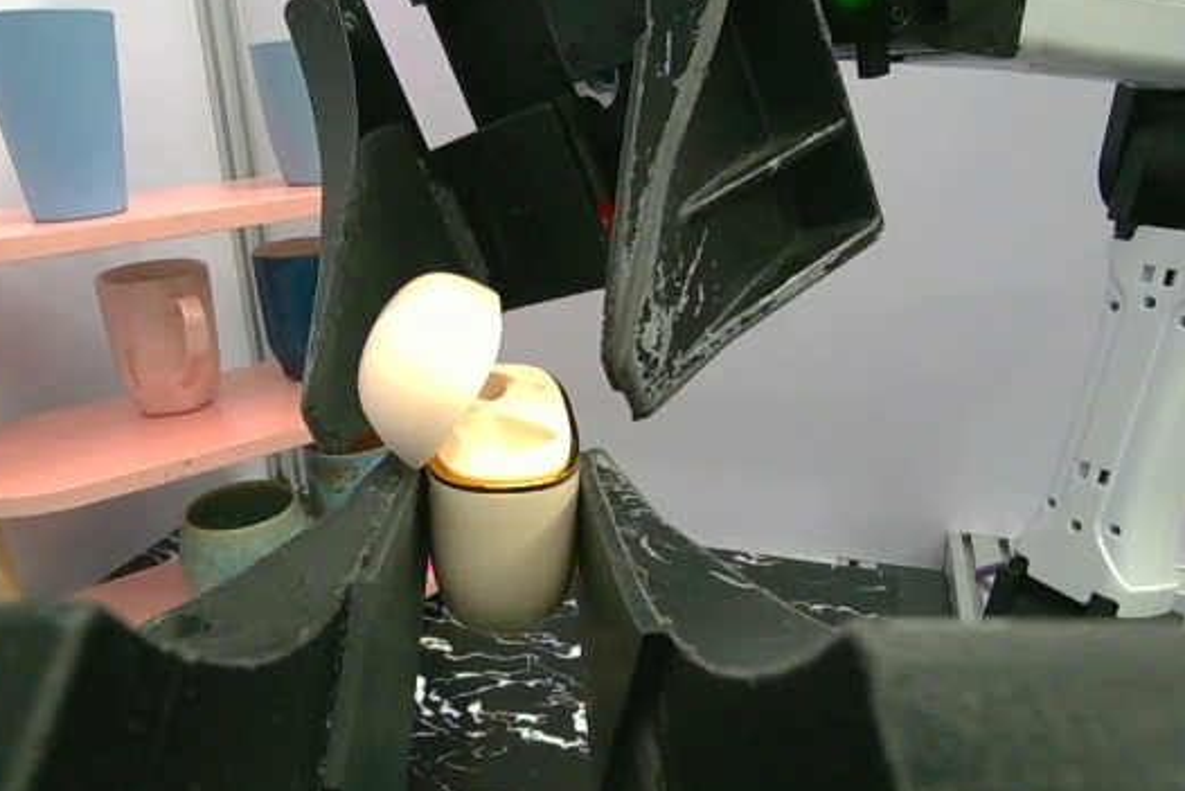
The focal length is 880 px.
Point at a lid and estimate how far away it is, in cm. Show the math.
Pixel: (433, 339)
Edge pixels: (377, 433), (477, 283)
Span in pixels = √((477 − 377)² + (433 − 283)²) = 180 px
Physical span ≈ 2.6 cm
Distance from the camera = focal length × physical span / span in pixels = 880 × 2.6 / 180 = 12.7 cm
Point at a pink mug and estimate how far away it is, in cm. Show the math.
Pixel: (158, 314)
Edge pixels: (150, 263), (170, 413)
Span in pixels = √((170 − 150)² + (413 − 263)²) = 151 px
Physical span ≈ 11.7 cm
Distance from the camera = focal length × physical span / span in pixels = 880 × 11.7 / 151 = 68.2 cm
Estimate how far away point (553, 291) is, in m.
0.239
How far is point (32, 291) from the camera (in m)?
0.750
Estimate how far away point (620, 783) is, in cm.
7.9
